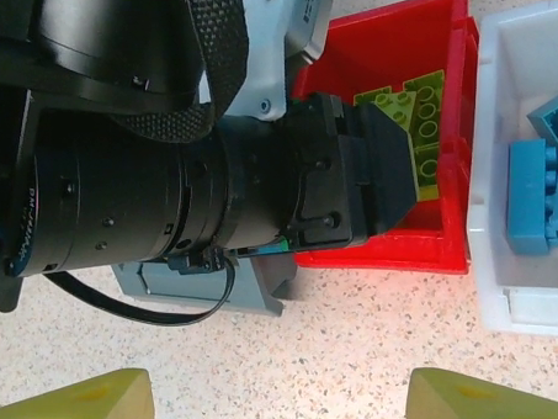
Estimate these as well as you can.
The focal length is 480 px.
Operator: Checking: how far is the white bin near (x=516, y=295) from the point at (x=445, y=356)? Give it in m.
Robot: 0.071
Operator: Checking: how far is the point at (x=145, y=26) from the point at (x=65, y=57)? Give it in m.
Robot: 0.020
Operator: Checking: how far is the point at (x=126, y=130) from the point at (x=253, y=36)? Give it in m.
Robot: 0.091
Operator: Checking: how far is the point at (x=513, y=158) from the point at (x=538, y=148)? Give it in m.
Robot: 0.015
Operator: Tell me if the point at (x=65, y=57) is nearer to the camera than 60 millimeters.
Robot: no
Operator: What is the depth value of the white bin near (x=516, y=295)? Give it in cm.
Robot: 25.0
